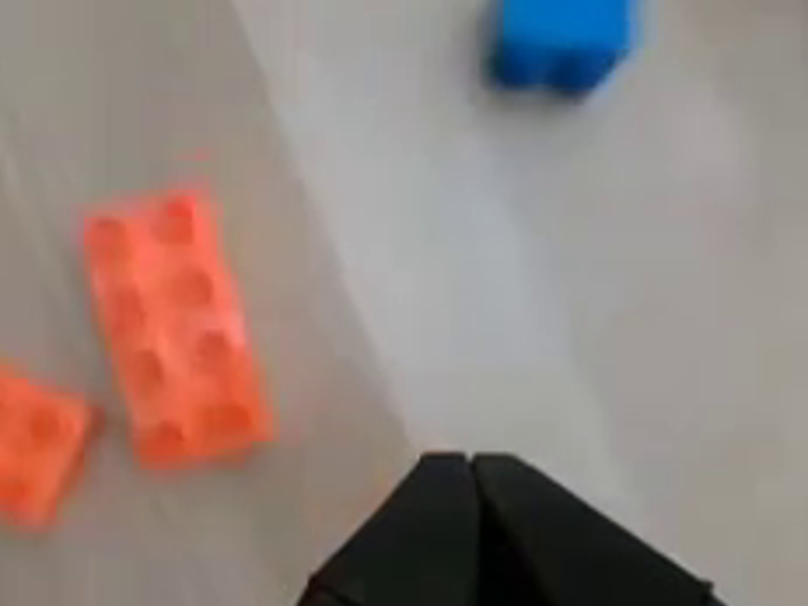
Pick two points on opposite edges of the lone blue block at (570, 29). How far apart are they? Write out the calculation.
Physical size ≈ 3.2 cm
Opposite edges: (493, 22), (629, 36)
Size in the image = √((629 - 493)² + (36 - 22)²) = 137 px
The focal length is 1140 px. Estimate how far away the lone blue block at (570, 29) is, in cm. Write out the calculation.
Depth = focal length · physical size / size in the image = 1140 · 3.2 / 137 = 26.6 cm
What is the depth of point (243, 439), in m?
0.260
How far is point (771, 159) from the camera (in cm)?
29.7
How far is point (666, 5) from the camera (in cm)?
29.9
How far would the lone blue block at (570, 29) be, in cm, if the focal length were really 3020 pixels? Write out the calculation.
Depth = focal length · physical size / size in the image = 3020 · 3.2 / 137 = 70.5 cm
